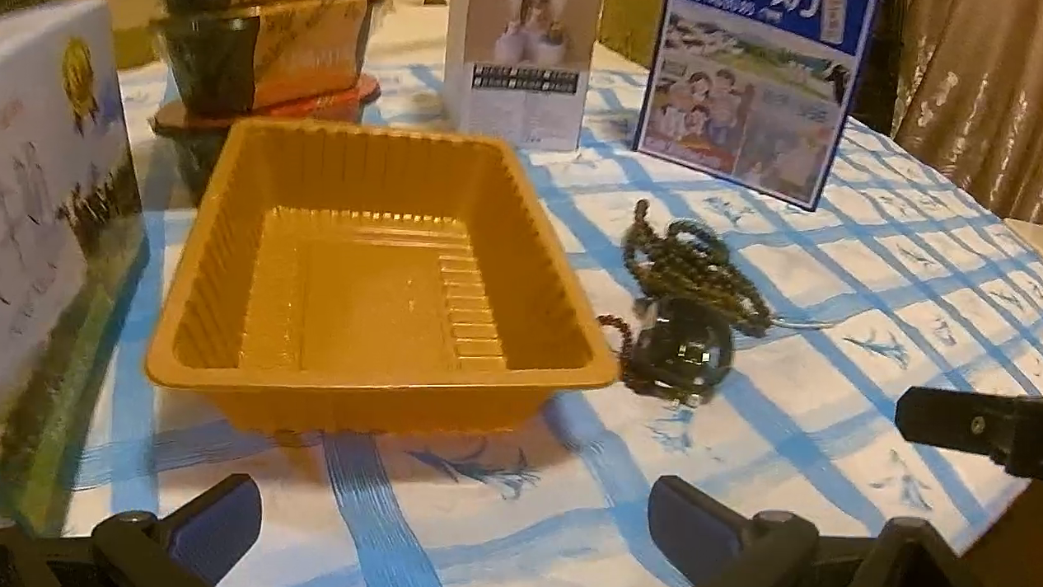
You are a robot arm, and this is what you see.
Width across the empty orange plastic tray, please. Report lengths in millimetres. Looks like 213 mm.
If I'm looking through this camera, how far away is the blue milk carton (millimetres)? That's 543 mm.
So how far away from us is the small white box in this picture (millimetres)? I'd estimate 559 mm.
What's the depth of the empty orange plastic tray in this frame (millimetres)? 404 mm from the camera.
